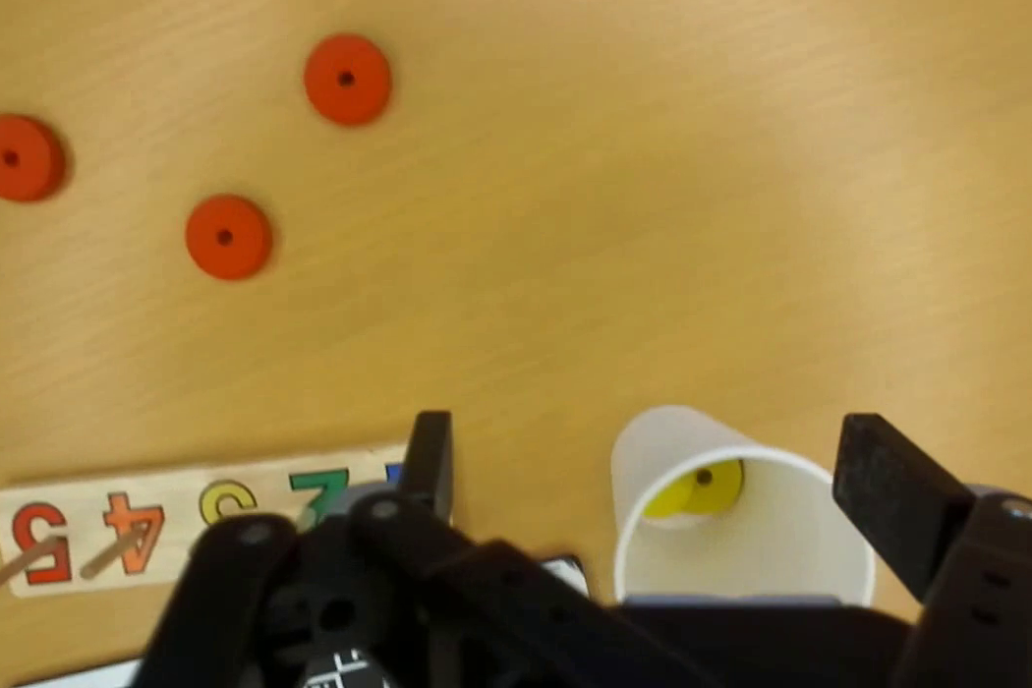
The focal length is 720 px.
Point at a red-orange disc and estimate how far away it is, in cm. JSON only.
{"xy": [226, 229], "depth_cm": 32.1}
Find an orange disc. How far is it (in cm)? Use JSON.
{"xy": [348, 67], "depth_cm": 30.9}
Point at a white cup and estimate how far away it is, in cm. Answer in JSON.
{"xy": [780, 546], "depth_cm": 29.7}
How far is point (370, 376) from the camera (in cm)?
34.1
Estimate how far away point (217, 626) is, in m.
0.09
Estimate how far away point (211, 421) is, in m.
0.34
